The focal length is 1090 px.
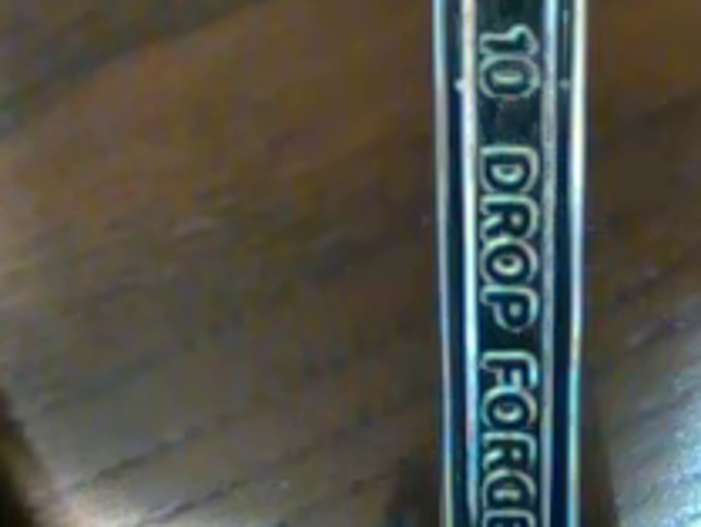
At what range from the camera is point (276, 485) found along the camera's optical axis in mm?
96

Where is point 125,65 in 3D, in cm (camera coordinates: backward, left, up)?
(-8.4, 1.6, 1.5)

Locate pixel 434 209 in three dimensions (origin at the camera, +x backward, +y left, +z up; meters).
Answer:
(-0.083, -0.007, 0.004)

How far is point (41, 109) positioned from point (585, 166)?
0.04 meters

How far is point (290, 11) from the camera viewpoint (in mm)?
80

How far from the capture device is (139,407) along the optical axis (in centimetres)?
9.5

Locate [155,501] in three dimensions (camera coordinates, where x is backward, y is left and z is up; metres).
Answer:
(-0.099, 0.017, -0.021)

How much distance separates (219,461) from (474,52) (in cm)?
4.3

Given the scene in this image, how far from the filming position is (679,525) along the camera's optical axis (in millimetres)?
89

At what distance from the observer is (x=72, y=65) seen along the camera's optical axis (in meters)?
0.09

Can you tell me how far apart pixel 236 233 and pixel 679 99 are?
36mm

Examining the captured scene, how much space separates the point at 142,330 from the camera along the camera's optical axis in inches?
3.63

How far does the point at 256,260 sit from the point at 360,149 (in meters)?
0.01

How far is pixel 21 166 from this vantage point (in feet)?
0.29

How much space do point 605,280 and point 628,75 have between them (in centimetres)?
1.6

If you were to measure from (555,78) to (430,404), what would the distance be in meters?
0.03

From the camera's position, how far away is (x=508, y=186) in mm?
76

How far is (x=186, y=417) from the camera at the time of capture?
9.5 centimetres
